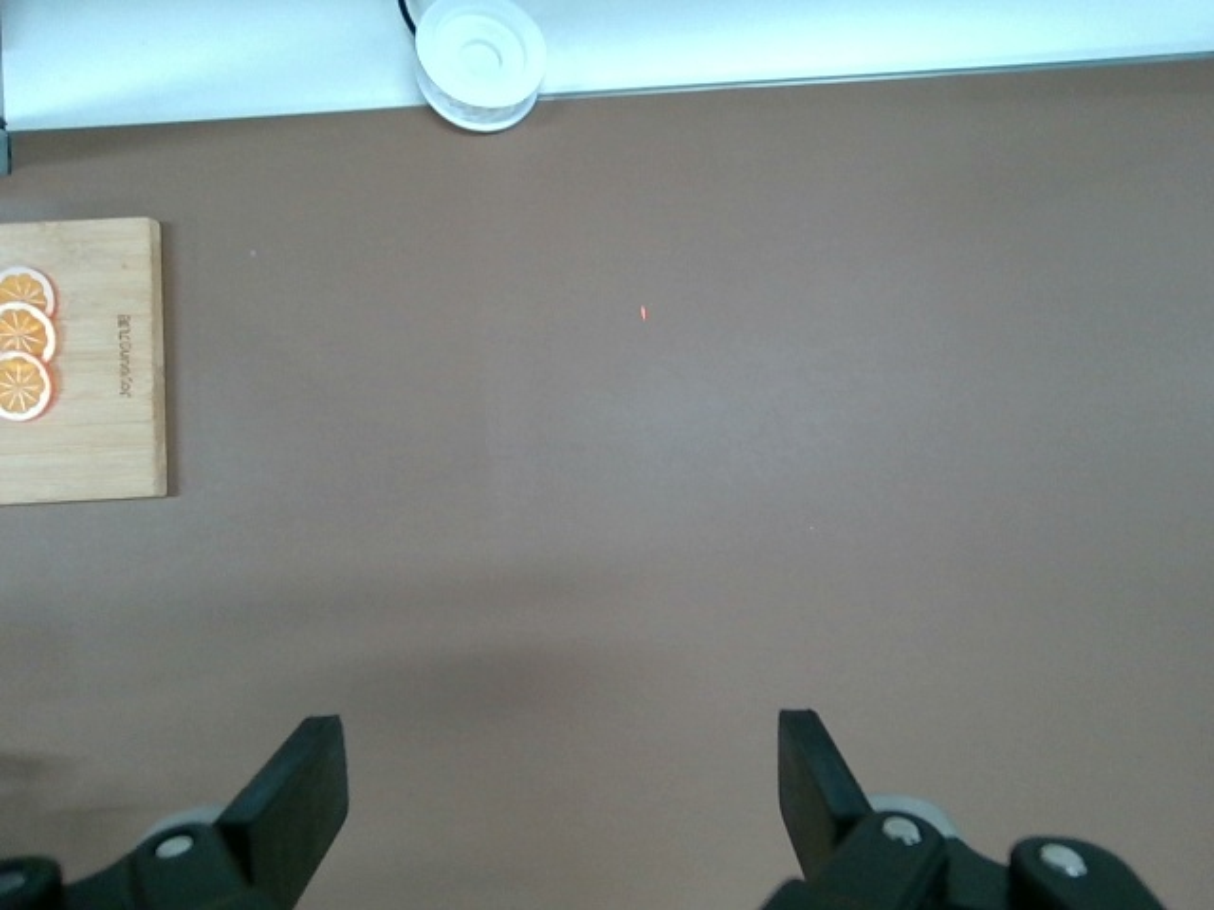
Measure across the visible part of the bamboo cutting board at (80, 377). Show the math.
Actual size ~ 23.4 cm
Edge pixels: (76, 222), (84, 498)
Apparent size = sqrt((84 - 76)**2 + (498 - 222)**2) = 276 px
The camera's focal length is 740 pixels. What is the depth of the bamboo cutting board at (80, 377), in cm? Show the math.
Depth = focal length * actual size / apparent size = 740 * 23.4 / 276 = 62.7 cm
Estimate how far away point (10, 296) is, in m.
0.606
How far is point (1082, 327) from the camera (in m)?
0.624
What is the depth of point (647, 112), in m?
0.634
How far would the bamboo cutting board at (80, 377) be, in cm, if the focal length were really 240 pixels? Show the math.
Depth = focal length * actual size / apparent size = 240 * 23.4 / 276 = 20.3 cm
